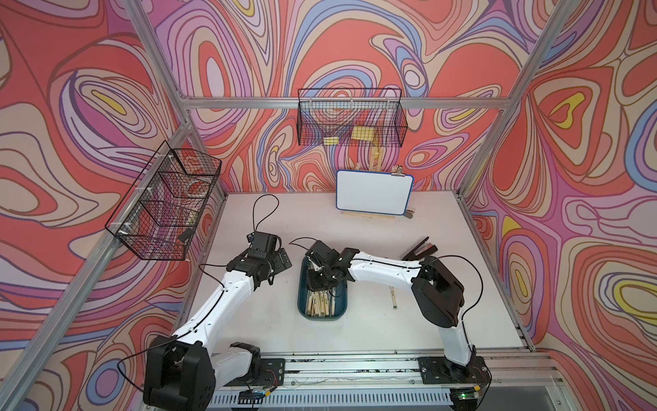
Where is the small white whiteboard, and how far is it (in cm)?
(378, 192), 99.9 cm
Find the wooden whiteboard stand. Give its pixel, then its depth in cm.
(375, 159), 93.6 cm
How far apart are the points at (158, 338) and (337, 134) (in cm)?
88.4
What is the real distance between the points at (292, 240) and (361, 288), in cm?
31.4
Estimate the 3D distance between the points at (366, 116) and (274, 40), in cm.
40.9
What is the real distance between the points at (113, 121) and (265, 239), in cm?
49.6
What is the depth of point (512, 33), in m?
0.768
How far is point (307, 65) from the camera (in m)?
0.841
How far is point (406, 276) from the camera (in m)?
0.530
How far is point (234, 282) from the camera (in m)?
0.536
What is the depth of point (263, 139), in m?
1.051
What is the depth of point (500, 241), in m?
0.989
